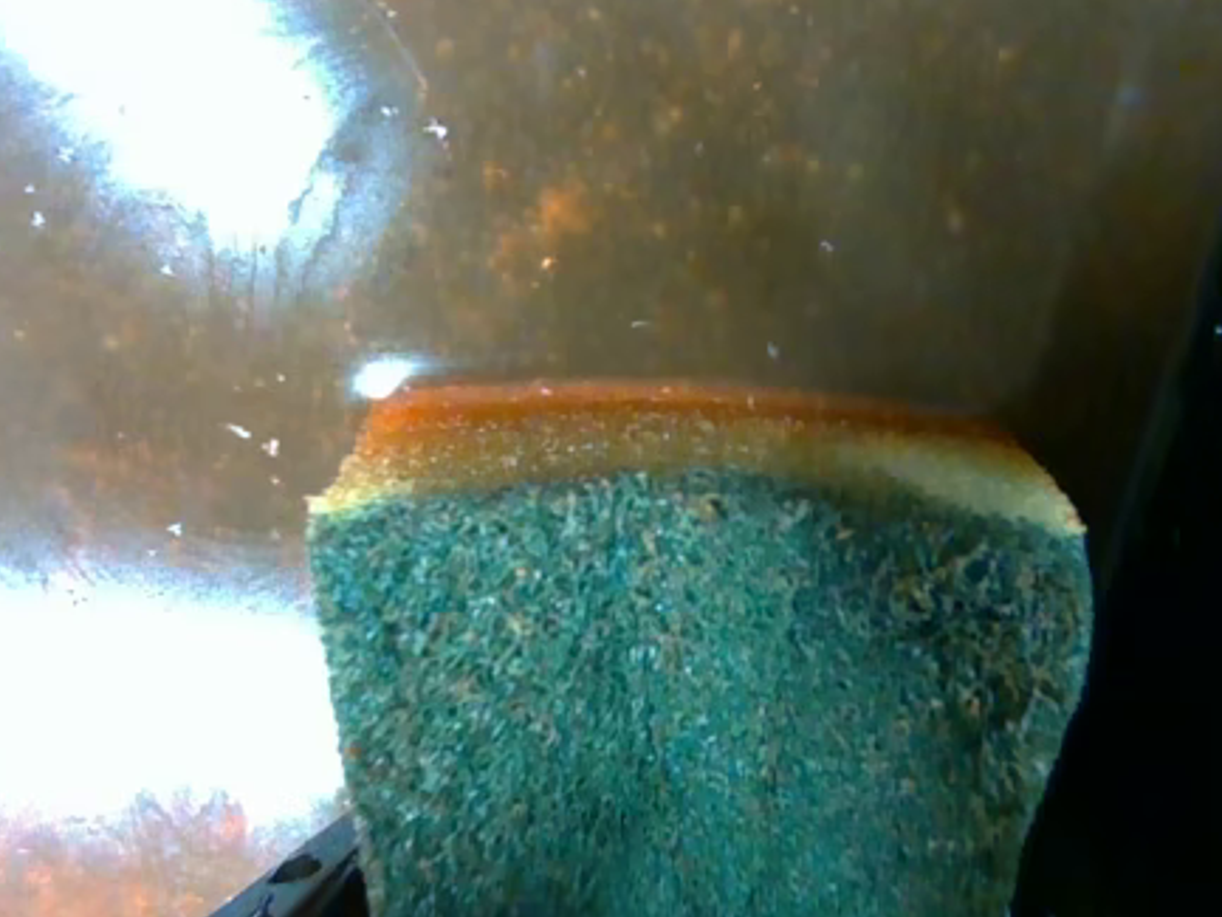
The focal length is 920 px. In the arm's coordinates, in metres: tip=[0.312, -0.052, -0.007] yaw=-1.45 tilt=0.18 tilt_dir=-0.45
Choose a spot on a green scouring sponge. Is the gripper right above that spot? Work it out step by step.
Green scouring sponge: at (706, 605)
Going straight down, the gripper lands at: (724, 815)
Error right in the image ≈ -0.003 m
Error up in the image ≈ 0.032 m
Image right, in the arm's axes = (cos(yaw), sin(yaw)) = (cos(-1.45), sin(-1.45)) = (0.121, -0.993)
Image up, in the arm's axes = (-sin(yaw), cos(yaw)) = (0.993, 0.121)
Move = error right × image right + error up × image up = -0.003 × (0.121, -0.993) + 0.032 × (0.993, 0.121) = (0.031, 0.007) m
Goal = tip + move = (0.312, -0.052) + (0.031, 0.007) = (0.343, -0.045) m
Distance to move = √(0.031² + 0.007²) = 0.032 m
Lined up (within 0.02 m)? 0.032 ≥ 0.02, so no
